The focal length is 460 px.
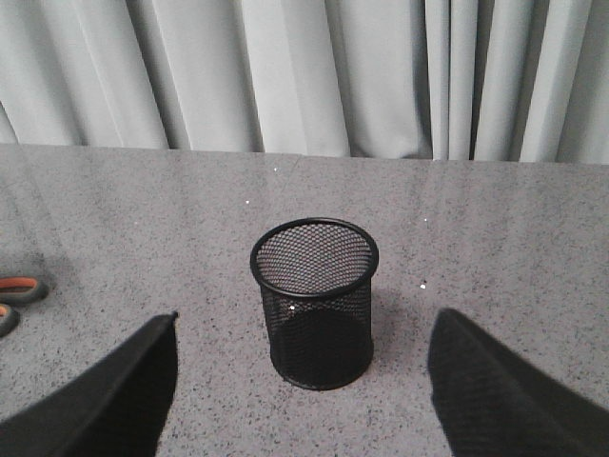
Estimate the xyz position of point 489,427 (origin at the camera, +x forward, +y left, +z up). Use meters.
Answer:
(0.084, -0.032, -0.037)

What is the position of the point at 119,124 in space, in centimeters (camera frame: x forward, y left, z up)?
(71.8, 28.9, 14.4)

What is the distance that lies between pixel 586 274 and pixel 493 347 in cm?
39.5

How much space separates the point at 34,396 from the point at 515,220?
0.47m

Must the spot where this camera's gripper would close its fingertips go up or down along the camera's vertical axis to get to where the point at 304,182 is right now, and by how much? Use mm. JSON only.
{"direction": "up", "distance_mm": 79}

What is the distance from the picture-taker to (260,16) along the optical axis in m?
0.59

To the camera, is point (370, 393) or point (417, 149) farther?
point (417, 149)

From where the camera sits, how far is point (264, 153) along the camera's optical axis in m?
0.69

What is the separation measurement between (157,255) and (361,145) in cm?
34.9

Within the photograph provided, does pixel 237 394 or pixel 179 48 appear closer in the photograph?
pixel 237 394

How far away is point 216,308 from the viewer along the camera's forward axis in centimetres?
41.9

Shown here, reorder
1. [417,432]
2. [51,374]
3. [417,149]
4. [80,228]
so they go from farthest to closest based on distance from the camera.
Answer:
[417,149], [80,228], [51,374], [417,432]

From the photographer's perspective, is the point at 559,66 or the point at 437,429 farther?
the point at 559,66

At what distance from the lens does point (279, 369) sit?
35.2cm

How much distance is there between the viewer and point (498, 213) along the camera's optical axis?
0.52 metres

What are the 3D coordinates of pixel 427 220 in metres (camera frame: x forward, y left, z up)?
(0.515, -0.132, -0.002)

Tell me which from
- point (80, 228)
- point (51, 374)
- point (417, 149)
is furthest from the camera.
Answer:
point (417, 149)

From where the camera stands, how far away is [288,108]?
646mm

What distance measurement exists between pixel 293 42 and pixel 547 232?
1.216 feet

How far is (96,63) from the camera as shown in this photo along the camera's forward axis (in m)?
0.66

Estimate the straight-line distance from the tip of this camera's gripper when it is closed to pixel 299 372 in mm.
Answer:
235

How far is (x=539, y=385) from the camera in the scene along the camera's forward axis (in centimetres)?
7.8

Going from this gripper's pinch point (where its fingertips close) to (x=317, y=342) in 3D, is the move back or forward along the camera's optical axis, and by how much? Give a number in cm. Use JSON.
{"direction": "forward", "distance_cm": 19.8}

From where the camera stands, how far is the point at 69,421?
69 millimetres

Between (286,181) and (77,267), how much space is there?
10.45 inches

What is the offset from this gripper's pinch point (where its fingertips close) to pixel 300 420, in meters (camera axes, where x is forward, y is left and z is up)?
(0.204, 0.006, -0.106)

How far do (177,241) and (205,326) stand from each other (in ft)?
0.47
